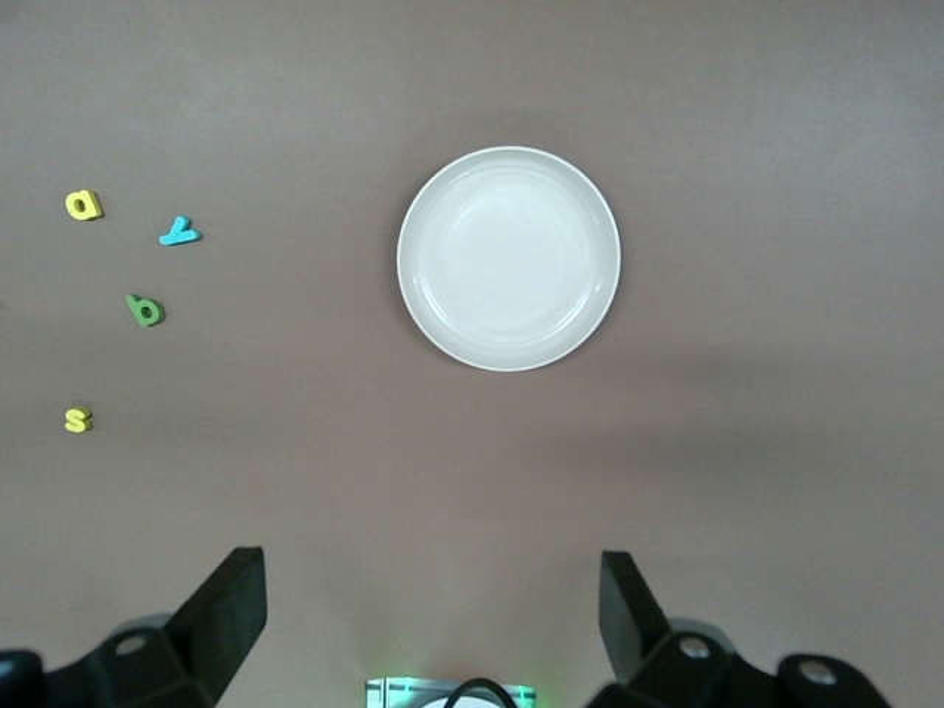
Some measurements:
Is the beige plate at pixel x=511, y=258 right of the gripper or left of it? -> Right!
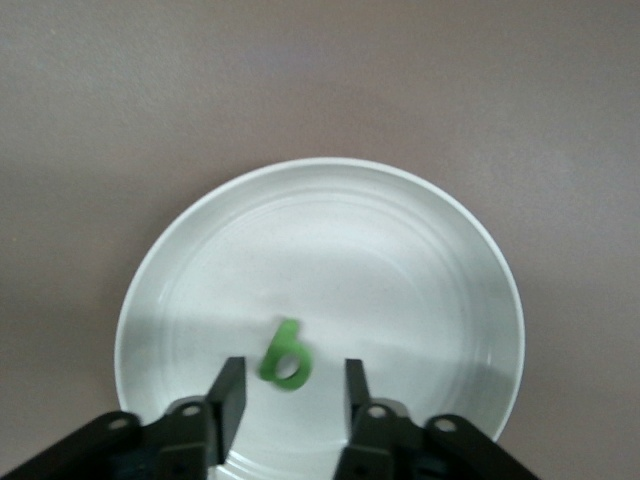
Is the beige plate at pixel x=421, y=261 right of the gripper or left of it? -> Right!
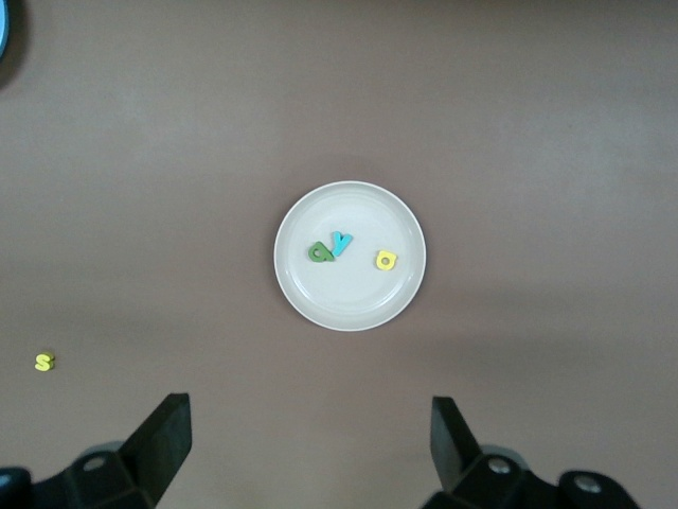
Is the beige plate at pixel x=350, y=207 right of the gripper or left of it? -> Right!
